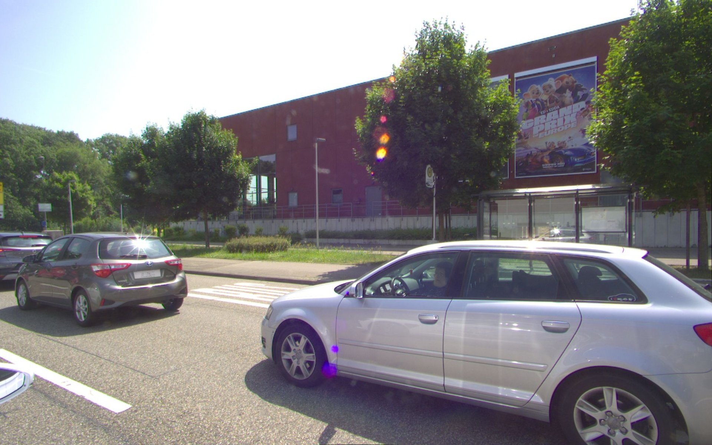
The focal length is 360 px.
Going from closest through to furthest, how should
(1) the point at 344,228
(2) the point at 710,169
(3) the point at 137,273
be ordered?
(3) the point at 137,273, (2) the point at 710,169, (1) the point at 344,228

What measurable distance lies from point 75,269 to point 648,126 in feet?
43.7

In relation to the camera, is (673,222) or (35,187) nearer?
(673,222)

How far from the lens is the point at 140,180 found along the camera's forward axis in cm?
2416

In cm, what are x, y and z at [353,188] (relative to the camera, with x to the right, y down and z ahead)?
(-24, -321, 2950)

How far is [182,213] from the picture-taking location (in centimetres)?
2175

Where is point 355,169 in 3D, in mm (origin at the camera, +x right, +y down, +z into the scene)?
(-59, -4633, 29373)

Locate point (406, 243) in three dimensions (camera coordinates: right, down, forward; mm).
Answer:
(3274, 871, 23792)

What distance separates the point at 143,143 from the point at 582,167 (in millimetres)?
27690

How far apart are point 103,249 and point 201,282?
5.50 metres

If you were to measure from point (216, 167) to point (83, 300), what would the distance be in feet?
53.6

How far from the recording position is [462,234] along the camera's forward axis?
864 inches

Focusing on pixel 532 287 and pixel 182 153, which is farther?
pixel 182 153

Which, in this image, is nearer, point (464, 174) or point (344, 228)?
point (464, 174)

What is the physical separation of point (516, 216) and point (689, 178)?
11246mm

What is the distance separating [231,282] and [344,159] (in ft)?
66.2

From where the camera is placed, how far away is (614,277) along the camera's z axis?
8.19 ft

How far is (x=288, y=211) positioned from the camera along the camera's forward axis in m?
33.2

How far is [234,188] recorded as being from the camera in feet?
71.8

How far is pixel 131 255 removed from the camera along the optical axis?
6273 mm

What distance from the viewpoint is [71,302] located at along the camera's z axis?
6.13m

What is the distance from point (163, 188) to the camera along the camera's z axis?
20.7m

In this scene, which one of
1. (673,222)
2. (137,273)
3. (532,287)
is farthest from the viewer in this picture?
(673,222)
